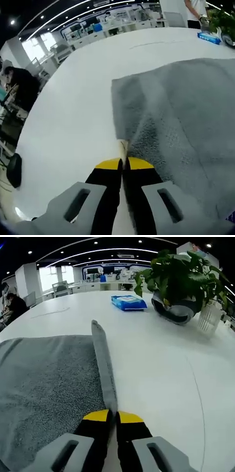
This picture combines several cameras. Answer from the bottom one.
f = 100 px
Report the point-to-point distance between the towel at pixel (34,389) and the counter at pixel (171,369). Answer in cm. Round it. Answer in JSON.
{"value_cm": 25}
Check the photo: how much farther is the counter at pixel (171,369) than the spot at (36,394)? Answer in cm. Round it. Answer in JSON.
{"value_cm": 5}
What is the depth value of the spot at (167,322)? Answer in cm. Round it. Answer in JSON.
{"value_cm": 31}
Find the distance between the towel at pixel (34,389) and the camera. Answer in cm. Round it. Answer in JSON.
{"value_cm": 13}
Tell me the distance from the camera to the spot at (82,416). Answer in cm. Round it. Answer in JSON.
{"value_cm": 11}
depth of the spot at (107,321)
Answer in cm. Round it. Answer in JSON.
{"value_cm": 30}
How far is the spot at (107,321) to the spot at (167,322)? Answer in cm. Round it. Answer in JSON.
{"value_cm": 20}
